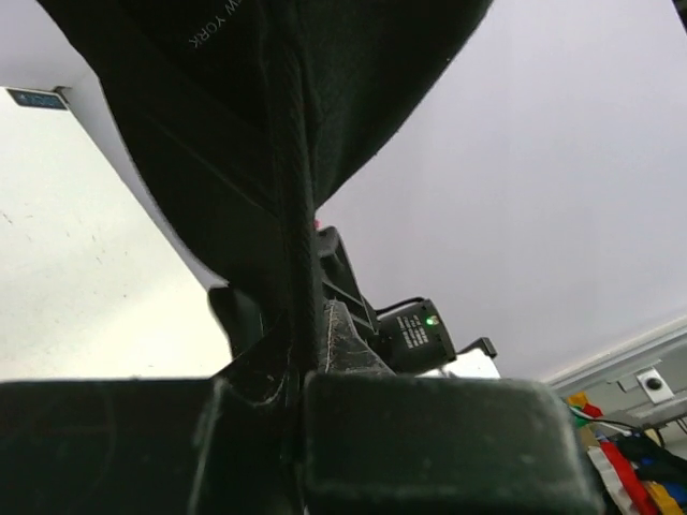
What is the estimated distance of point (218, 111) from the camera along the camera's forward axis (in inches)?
3.90

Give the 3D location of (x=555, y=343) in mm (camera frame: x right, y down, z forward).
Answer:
(445, 167, 847)

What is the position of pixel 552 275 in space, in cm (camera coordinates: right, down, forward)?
(41.7, 2.6, 80.6)

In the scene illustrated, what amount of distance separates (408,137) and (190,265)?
0.50 metres

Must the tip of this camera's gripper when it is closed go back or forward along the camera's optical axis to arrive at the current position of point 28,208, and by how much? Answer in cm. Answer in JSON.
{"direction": "forward", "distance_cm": 45.9}

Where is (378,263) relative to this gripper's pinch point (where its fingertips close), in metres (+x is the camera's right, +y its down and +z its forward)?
(0.092, -0.013, 0.703)

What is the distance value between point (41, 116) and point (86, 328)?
417mm

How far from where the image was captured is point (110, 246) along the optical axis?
0.71m

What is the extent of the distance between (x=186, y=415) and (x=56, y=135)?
884mm

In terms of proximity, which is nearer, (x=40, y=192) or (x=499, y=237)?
(x=40, y=192)

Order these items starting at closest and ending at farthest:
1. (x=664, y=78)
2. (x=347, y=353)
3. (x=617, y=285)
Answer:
(x=347, y=353) < (x=664, y=78) < (x=617, y=285)

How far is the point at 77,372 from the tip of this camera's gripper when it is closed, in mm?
522

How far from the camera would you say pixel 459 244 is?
2.677 feet

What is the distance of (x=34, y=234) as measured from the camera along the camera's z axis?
0.59m

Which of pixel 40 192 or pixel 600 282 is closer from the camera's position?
pixel 40 192

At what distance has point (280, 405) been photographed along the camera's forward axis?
0.07 metres

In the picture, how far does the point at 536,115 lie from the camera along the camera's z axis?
72.7cm

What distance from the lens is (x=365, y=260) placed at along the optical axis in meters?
0.85

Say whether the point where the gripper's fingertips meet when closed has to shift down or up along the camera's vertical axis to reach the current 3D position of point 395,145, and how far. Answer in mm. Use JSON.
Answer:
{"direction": "up", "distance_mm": 232}

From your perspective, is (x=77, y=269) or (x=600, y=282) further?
(x=600, y=282)

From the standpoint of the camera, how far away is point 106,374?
0.57 meters

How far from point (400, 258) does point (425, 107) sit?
28.5 centimetres

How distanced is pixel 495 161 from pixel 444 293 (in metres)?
0.27

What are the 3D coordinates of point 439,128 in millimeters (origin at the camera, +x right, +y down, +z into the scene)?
(188, -241, 758)

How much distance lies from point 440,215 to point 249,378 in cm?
76.7

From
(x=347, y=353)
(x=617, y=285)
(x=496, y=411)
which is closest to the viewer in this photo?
(x=496, y=411)

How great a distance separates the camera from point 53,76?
78.4 centimetres
